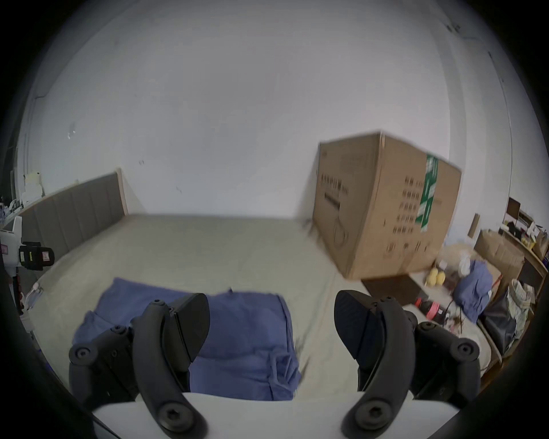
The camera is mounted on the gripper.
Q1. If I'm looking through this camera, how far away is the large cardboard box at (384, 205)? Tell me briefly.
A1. 42.7 cm, roughly.

